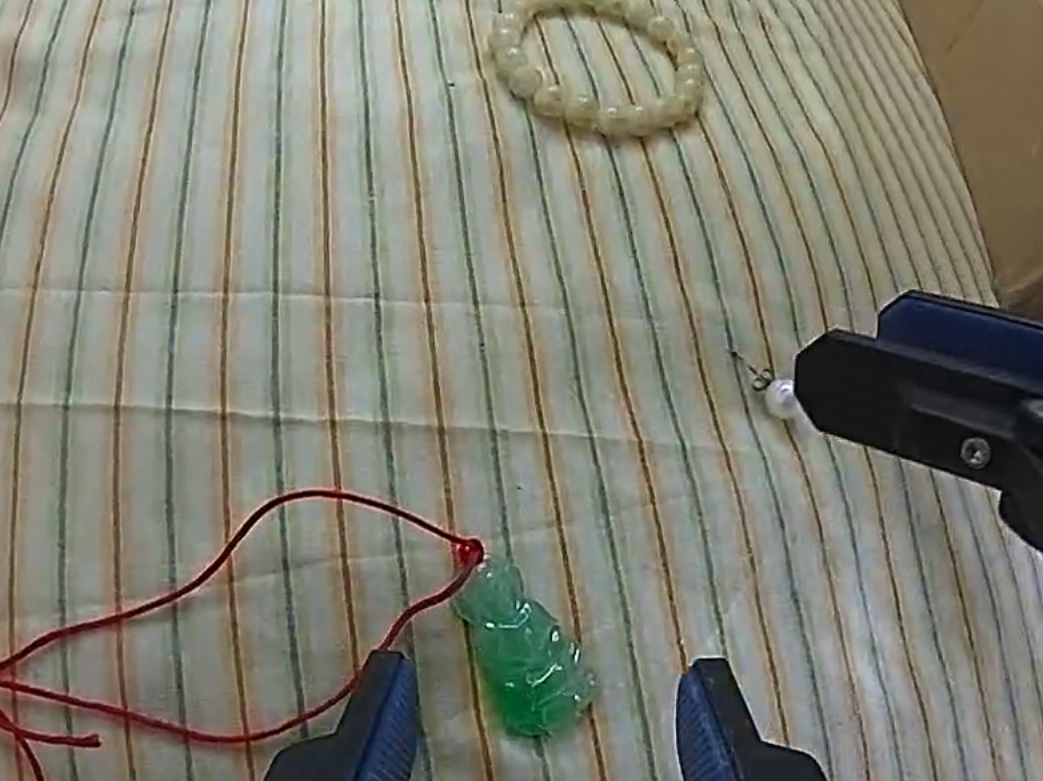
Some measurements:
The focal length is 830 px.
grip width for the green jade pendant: 1.6 centimetres
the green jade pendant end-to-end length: 2.9 centimetres
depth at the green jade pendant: 13.0 centimetres
